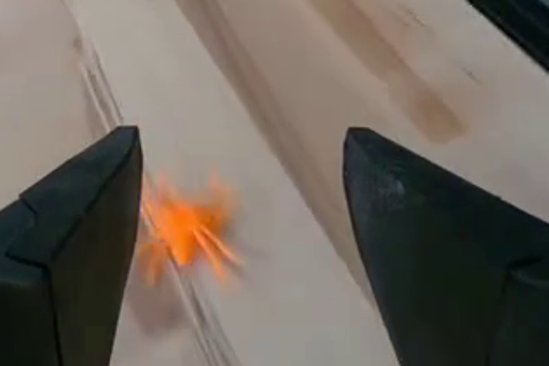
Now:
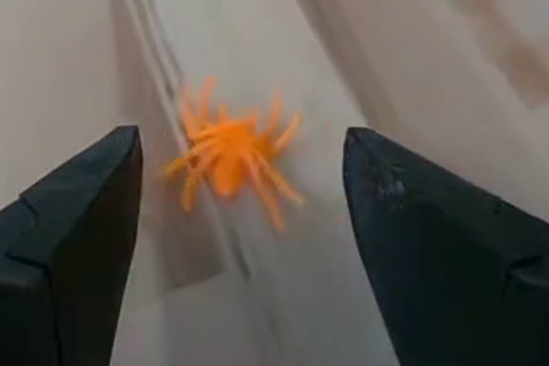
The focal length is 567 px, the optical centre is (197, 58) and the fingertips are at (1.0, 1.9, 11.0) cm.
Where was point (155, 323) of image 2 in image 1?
out of view
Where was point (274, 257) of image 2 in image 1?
[224, 306]
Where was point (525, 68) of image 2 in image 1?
[431, 112]
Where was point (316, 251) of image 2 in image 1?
[260, 300]
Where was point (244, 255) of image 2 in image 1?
[202, 307]
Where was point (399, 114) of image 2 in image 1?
[323, 173]
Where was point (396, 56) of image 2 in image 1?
[319, 125]
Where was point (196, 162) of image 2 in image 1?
[161, 240]
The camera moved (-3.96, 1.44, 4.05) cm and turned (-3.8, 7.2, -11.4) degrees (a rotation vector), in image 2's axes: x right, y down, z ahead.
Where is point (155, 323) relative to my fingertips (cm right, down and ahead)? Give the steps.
Same point in image 1: out of view, so can't triangulate
Depth by eye: about 10.3 cm
Right of the camera = (x - centre x) * depth / focal length = (155 - 197) * 10.3 / 567 = -0.8 cm
Down from the camera = (y - centre y) * depth / focal length = (323 - 58) * 10.3 / 567 = 4.8 cm
Offset = (right, down, depth) - fingertips = (-0.8, 4.8, 10.3) - (1.0, 1.9, 11.0) = (-1.8, 2.9, -0.7) cm
Between the fingers? no
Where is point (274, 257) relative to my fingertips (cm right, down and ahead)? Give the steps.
Same point in image 1: (224, 306)
Lens distortion: small
With the camera's turn undone = (224, 306) rotated by (3.8, -7.2, 11.4) degrees = (108, 258)
Parallax in x = 108 - 274 = -166 px
Pixels from centre = 108 - 197 = -89 px
Depth = (focal length * move right - pixels from centre * move ahead) / parallax = (567 * (-3.96) - (-89) * 4.05) / (-166) = (-2245.32 - (-360.45)) / (-166) = -1884.87 / (-166) = 11.4 cm
Right of the camera = (x - centre x) * depth / focal length = (274 - 197) * 11.4 / 567 = 1.5 cm
Down from the camera = (y - centre y) * depth / focal length = (257 - 58) * 11.4 / 567 = 4.0 cm
Offset = (right, down, depth) - fingertips = (1.5, 4.0, 11.4) - (1.0, 1.9, 11.0) = (0.5, 2.1, 0.4) cm
Between the fingers? no
